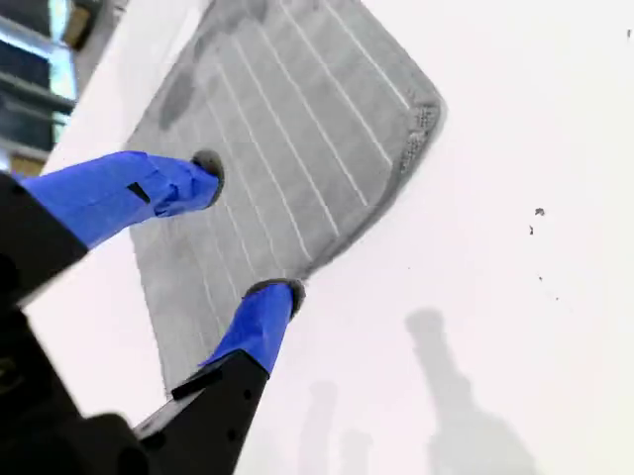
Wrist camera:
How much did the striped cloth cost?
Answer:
I can't tell its price from the photo.
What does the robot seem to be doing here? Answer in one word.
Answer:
Folding
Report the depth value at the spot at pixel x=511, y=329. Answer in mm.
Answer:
175
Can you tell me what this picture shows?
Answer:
A black gripper with blue-wrapped fingers reaches over a grey striped cloth lying on a white surface.
